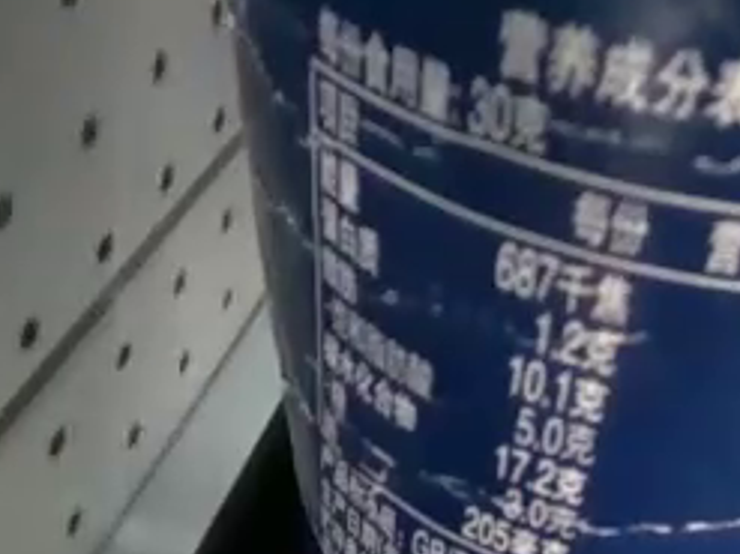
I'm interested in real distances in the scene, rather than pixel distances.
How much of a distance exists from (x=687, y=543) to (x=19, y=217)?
0.433 feet

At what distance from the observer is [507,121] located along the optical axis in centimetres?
4.4

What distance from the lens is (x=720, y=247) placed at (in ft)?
0.141

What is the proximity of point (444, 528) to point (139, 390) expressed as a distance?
0.169 meters

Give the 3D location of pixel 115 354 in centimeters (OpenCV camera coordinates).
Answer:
(-5.0, 1.6, 20.3)

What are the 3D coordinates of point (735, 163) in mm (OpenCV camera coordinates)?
(16, -5, 41)

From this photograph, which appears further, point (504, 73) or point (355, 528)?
point (355, 528)

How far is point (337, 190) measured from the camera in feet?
0.172

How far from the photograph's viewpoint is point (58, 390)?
0.184m

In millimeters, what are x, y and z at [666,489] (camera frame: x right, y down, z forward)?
(16, 12, 51)

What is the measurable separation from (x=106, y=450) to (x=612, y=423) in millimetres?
174

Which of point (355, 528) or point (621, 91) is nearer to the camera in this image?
point (621, 91)

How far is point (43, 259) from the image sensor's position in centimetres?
17.1

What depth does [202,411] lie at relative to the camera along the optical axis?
0.252 m

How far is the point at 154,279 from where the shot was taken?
0.697ft

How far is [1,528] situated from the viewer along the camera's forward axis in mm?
176

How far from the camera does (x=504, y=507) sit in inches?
2.18

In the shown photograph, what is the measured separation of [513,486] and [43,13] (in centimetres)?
12.4

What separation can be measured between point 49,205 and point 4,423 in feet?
0.122
